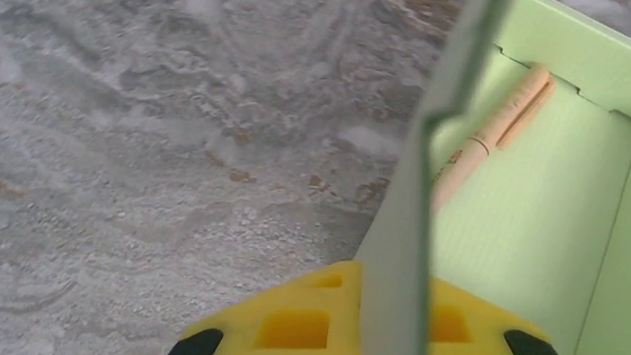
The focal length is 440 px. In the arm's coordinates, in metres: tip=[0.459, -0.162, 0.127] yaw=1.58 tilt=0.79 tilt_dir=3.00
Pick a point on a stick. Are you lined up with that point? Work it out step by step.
Stick: pixel (491, 135)
Spot straight below the gripper: (324, 278)
Gap right in the image ≈ 0.075 m
Gap up in the image ≈ 0.062 m
Image right, in the arm's axes = (cos(yaw), sin(yaw)) = (cos(1.58), sin(1.58)) = (-0.009, 1.000)
Image up, in the arm's axes = (-sin(yaw), cos(yaw)) = (-1.000, -0.009)
Move = gap right * image right + gap up * image up = 0.075 * (-0.009, 1.000) + 0.062 * (-1.000, -0.009) = (-0.063, 0.074) m
New position = tip + move = (0.459, -0.162) + (-0.063, 0.074) = (0.396, -0.088) m
Length of the move = sqrt((-0.063)^2 + 0.074^2) = 0.097 m
Lined up (within 0.02 m)? 0.097 >= 0.02, so no
